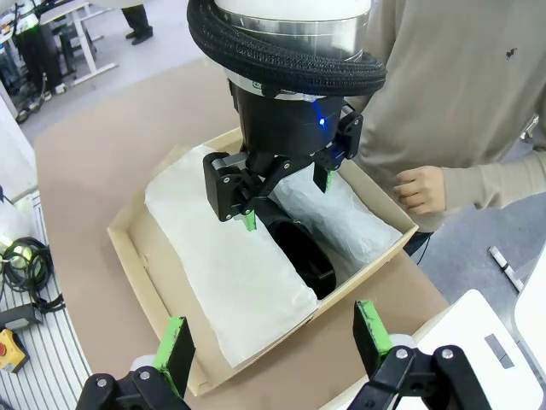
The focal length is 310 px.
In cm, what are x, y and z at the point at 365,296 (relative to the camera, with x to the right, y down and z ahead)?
(16.0, 13.6, 48.6)

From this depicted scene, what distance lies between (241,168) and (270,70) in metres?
0.114

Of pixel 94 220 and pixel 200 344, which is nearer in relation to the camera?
pixel 200 344

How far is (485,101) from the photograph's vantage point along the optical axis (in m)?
0.357

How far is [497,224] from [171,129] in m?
1.586

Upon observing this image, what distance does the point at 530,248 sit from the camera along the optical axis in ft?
4.049

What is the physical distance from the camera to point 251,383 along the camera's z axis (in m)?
0.417

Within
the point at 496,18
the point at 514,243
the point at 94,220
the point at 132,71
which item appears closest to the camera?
the point at 496,18

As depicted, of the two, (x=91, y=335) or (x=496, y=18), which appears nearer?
(x=496, y=18)

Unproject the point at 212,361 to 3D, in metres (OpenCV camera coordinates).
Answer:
(-0.087, 0.226, 0.439)

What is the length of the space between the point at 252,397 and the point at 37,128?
8.100ft

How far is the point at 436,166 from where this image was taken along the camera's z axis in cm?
48.7

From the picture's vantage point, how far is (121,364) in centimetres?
44.6

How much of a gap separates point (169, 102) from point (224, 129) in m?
0.206

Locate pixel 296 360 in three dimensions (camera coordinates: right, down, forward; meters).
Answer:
(0.042, 0.215, 0.427)

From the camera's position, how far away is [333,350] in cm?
42.6

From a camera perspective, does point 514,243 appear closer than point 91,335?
No

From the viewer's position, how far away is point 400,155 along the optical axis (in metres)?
0.526

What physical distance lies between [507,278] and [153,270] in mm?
1527

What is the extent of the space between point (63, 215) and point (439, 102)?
0.786 meters

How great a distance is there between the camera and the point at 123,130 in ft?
2.381

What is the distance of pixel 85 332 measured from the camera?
0.476 meters

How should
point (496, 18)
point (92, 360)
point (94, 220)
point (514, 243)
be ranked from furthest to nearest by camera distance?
point (514, 243) → point (94, 220) → point (92, 360) → point (496, 18)
